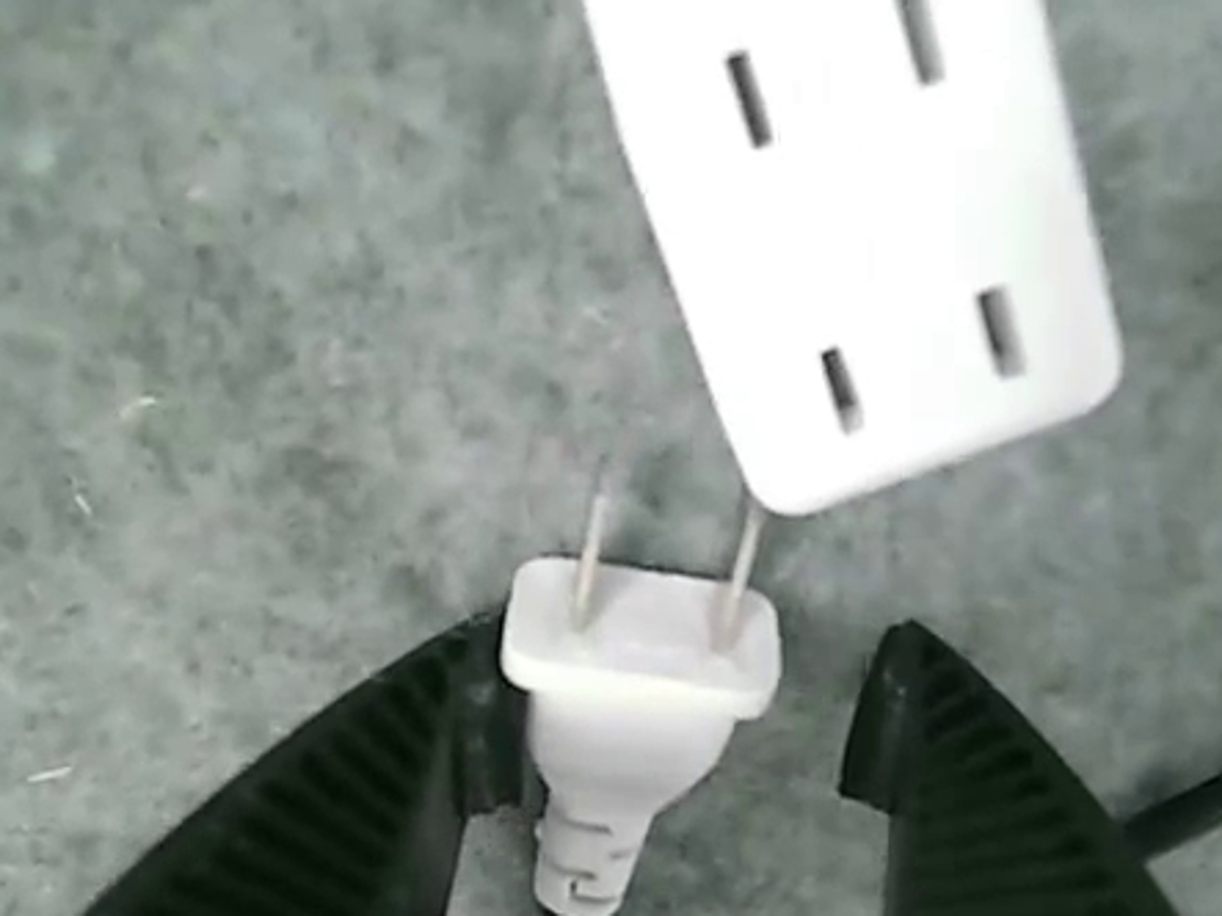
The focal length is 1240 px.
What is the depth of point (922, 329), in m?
0.091
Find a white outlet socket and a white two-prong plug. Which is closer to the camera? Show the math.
White outlet socket: at (837, 139), depth ≈ 8.6 cm
White two-prong plug: at (641, 641), depth ≈ 11.0 cm
Depths: 8.6 < 11.0
Closer: white outlet socket
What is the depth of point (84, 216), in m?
0.103
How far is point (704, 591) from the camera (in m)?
0.116
